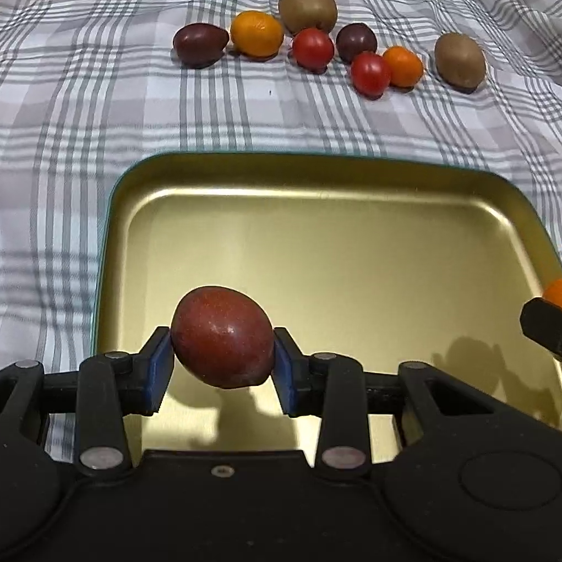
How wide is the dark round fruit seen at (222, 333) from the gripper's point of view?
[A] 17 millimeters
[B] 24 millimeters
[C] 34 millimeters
[C] 34 millimeters
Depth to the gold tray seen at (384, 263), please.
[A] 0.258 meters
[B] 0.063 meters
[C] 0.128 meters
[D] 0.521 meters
[A] 0.258 meters
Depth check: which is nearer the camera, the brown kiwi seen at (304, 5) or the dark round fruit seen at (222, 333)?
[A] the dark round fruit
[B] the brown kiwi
[A] the dark round fruit
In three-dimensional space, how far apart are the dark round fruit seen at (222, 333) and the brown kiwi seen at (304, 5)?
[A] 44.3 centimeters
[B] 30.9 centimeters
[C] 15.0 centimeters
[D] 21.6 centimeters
[B] 30.9 centimeters
